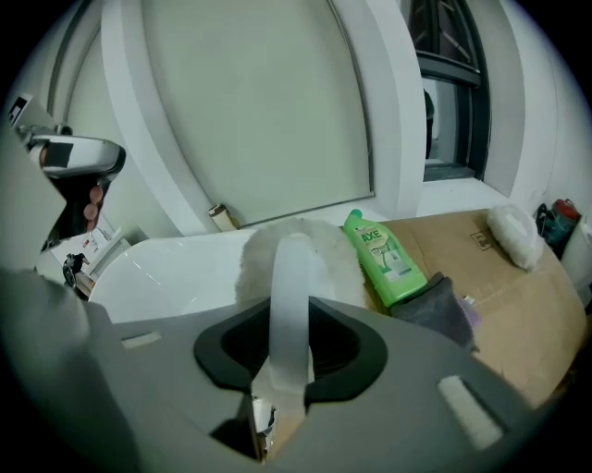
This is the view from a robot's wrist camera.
[INFO] camera-to-tub @ x=167, y=269 distance: 692 mm.
